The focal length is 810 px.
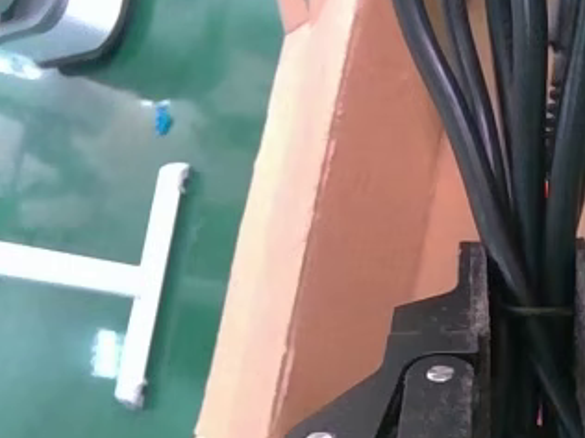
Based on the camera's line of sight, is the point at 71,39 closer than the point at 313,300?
No

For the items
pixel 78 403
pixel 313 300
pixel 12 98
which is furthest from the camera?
pixel 12 98

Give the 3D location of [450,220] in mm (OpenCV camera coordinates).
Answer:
(58, 0, 293)

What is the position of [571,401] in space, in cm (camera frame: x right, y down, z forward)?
(5.1, 3.4, 14.1)

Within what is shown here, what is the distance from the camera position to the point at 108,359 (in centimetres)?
170.2

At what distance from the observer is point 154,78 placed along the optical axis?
5.907 feet

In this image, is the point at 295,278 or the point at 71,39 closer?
the point at 295,278

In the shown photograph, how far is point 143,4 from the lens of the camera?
1.88m

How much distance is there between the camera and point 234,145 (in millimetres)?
1616

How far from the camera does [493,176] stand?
0.14 metres

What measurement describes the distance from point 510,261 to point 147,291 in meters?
1.54

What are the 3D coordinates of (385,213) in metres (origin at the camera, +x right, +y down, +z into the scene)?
(0.033, -0.002, 0.285)

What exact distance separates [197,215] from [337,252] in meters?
1.38

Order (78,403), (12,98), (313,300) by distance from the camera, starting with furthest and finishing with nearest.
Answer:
(12,98)
(78,403)
(313,300)

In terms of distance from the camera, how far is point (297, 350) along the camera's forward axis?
262mm

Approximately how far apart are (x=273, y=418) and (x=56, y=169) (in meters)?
1.80

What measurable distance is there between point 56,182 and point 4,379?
45.2cm

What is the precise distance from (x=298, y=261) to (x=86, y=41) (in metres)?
1.67

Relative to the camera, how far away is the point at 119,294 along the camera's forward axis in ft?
5.55

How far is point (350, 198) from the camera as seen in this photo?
0.28 metres

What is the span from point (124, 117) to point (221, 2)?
1.093ft

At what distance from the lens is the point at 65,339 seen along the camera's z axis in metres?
1.81

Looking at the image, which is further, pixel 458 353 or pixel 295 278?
pixel 295 278
